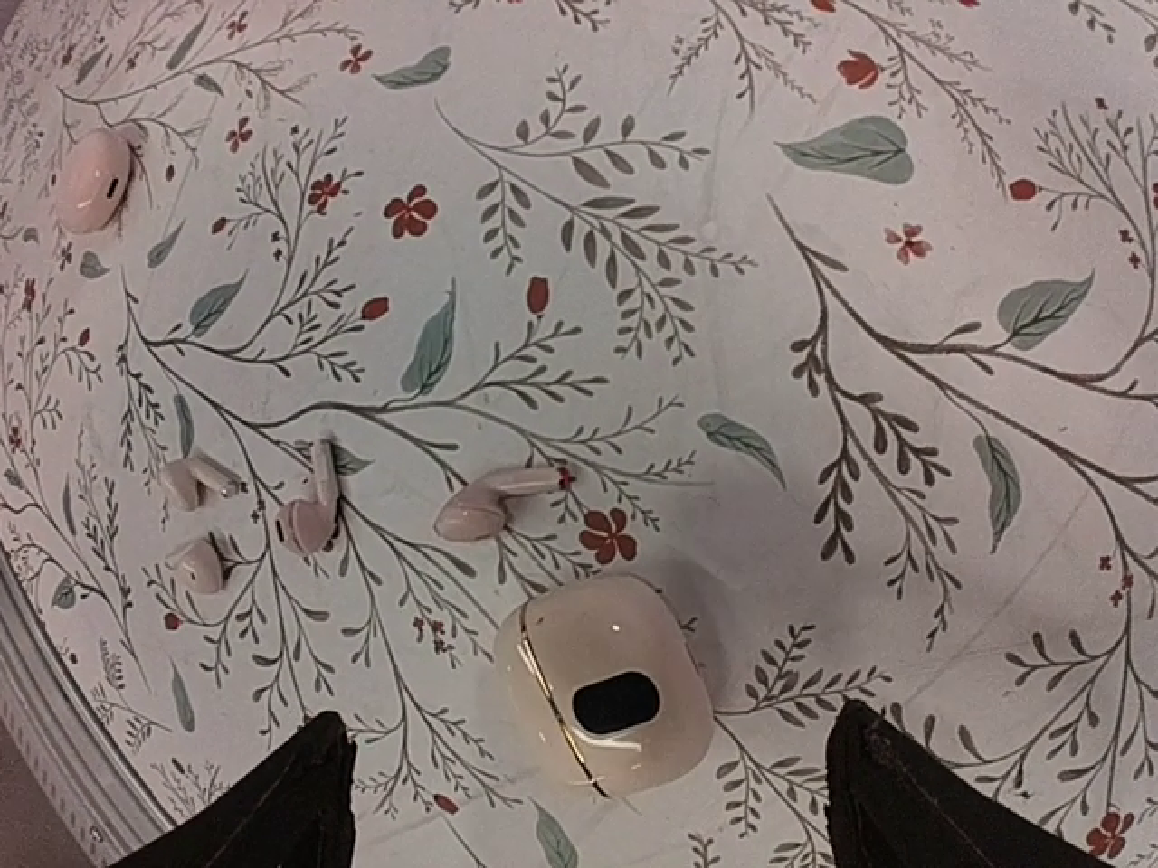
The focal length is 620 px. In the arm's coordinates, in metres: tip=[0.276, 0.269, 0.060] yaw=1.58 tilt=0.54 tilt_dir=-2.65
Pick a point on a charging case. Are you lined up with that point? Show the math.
Charging case: at (608, 695)
Spot straight below the gripper: (625, 683)
Offset right in the picture ~ -0.004 m
Offset up in the picture ~ -0.003 m
Picture right, in the arm's axes = (cos(yaw), sin(yaw)) = (cos(1.58), sin(1.58)) = (-0.009, 1.000)
Picture up, in the arm's axes = (-sin(yaw), cos(yaw)) = (-1.000, -0.009)
Move = offset right * picture right + offset up * picture up = -0.004 * (-0.009, 1.000) + (-0.003) * (-1.000, -0.009) = (0.003, -0.004) m
New position = tip + move = (0.276, 0.269) + (0.003, -0.004) = (0.279, 0.265) m
Length of the move = sqrt(0.003**2 + (-0.004)**2) = 0.005 m
Lined up (within 0.02 m)? 0.005 < 0.02, so yes
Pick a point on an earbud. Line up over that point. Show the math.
Earbud: at (473, 516)
Spot straight below the gripper: (625, 683)
Offset right in the picture ~ -0.039 m
Offset up in the picture ~ 0.034 m
Picture right, in the arm's axes = (cos(yaw), sin(yaw)) = (cos(1.58), sin(1.58)) = (-0.009, 1.000)
Picture up, in the arm's axes = (-sin(yaw), cos(yaw)) = (-1.000, -0.009)
Move = offset right * picture right + offset up * picture up = -0.039 * (-0.009, 1.000) + 0.034 * (-1.000, -0.009) = (-0.034, -0.039) m
New position = tip + move = (0.276, 0.269) + (-0.034, -0.039) = (0.242, 0.230) m
Length of the move = sqrt((-0.034)**2 + (-0.039)**2) = 0.052 m
Lined up before moving (within 0.02 m)? 0.052 >= 0.02, so no
